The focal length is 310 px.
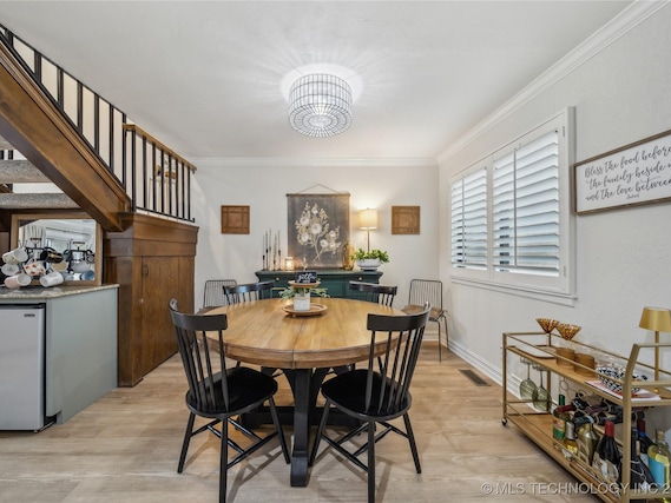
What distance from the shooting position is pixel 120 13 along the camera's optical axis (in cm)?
168

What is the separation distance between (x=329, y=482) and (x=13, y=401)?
7.13 ft

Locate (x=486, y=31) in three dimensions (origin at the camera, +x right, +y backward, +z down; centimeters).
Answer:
(92, -192, -135)

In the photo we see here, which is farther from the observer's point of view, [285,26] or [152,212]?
[152,212]

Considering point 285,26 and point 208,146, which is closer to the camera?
point 285,26

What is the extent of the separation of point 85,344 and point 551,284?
3.61m

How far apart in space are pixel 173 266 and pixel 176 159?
1416mm

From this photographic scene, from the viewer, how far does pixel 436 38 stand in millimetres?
1958

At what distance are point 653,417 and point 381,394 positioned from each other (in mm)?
1444

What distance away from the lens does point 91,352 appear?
2378 millimetres

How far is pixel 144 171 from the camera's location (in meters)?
3.12

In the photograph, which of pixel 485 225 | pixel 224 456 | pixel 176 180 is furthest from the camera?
pixel 176 180

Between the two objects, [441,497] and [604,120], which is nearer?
[441,497]

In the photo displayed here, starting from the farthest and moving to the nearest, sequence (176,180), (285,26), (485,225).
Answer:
(176,180), (485,225), (285,26)

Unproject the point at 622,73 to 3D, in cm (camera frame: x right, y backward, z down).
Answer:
(165, -187, -103)

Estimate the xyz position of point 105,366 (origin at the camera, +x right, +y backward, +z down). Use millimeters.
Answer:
(-1998, -2540, 999)

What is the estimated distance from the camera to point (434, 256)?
176 inches

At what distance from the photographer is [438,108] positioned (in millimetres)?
2916

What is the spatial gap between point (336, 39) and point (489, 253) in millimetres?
2378

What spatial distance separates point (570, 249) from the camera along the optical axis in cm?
220

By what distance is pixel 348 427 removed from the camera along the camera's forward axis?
217 cm

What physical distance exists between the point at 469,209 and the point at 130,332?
147 inches

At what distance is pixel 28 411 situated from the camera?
1.95 meters
